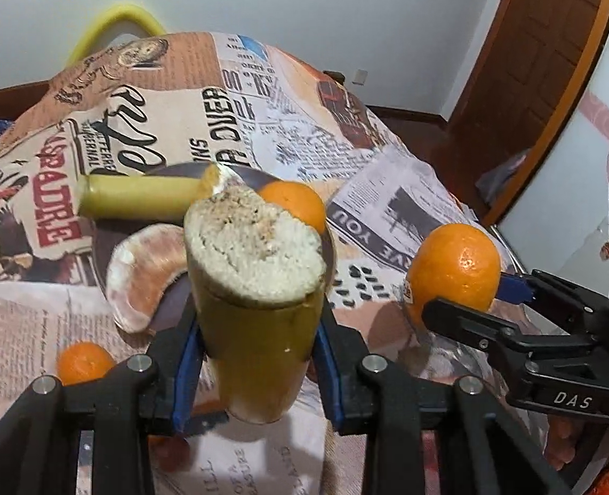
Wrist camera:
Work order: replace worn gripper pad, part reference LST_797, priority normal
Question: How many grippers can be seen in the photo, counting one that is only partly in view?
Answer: Two

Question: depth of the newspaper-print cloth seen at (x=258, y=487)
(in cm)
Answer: ~15.1 centimeters

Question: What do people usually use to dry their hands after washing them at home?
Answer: A towel

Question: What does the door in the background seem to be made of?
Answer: Brown wood

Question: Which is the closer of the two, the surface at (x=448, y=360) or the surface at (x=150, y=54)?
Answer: the surface at (x=448, y=360)

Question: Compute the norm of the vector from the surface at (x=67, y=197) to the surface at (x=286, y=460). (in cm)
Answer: ~27.9 centimeters

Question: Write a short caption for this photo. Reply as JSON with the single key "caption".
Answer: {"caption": "Black gripper jaws hold a cut, pale-fleshed piece of produce above a cloth printed with newspaper text, with orange fruit nearby."}

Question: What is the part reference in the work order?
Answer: The part reference is LST_797.

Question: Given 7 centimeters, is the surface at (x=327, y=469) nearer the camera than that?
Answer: no

